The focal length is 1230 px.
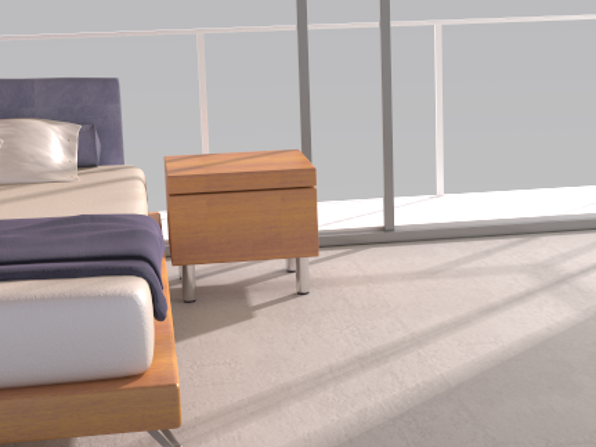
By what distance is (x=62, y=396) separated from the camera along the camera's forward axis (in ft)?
10.9

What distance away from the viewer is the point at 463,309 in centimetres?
504

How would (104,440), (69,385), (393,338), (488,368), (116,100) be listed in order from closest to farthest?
(69,385), (104,440), (488,368), (393,338), (116,100)

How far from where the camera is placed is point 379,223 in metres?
6.39

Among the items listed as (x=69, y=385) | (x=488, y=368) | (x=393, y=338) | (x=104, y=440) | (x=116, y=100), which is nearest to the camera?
(x=69, y=385)

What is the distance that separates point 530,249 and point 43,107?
7.96ft

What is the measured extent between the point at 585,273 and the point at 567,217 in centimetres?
95

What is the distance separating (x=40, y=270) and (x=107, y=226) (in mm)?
514

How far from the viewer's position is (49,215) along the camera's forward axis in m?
4.37

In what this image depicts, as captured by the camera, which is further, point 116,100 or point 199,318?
point 116,100

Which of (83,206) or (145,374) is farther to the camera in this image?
(83,206)

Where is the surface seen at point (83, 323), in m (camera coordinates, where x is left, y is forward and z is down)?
(0.57, 3.33, 0.27)

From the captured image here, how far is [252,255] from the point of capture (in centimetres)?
524

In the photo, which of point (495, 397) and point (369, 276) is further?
point (369, 276)

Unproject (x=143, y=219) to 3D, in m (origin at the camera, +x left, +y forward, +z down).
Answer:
(0.52, 4.19, -0.01)

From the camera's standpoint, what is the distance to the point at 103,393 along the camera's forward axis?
10.9 ft

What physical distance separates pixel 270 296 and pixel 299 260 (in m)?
0.20

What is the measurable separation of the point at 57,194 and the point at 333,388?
1379 millimetres

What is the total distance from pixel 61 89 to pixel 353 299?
5.25 feet

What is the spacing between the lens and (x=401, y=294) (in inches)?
209

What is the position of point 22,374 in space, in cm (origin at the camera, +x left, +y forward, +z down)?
(74, 333, 40)

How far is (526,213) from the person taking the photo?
6.50 m

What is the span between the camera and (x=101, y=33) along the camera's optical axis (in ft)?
21.7
